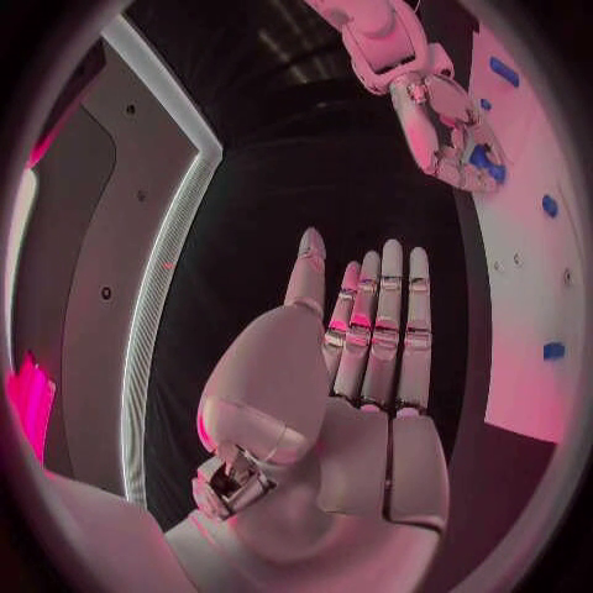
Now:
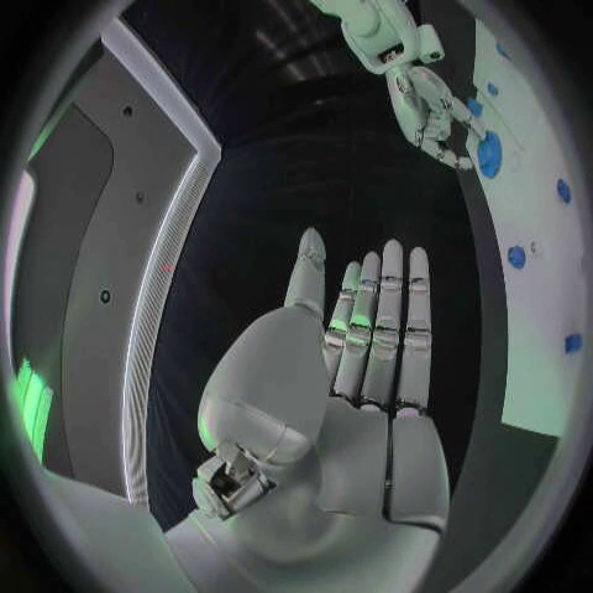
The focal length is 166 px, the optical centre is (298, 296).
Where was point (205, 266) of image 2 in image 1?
[206, 265]
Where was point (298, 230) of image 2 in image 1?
[298, 230]
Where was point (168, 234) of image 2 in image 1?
[169, 233]
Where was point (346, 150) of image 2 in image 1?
[346, 152]
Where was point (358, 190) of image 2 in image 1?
[358, 192]
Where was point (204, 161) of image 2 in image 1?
[205, 160]
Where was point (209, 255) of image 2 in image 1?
[210, 254]
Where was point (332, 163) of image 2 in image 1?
[333, 165]
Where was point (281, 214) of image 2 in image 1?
[281, 214]
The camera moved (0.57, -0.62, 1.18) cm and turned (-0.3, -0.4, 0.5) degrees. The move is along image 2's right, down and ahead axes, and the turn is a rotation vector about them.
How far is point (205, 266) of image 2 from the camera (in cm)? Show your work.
Same point in image 1: (206, 265)
Lens distortion: too large to triangulate
Depth ≈ 107.8 cm
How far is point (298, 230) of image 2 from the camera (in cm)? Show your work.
Same point in image 1: (298, 230)
Lens distortion: too large to triangulate
Depth ≈ 79.7 cm
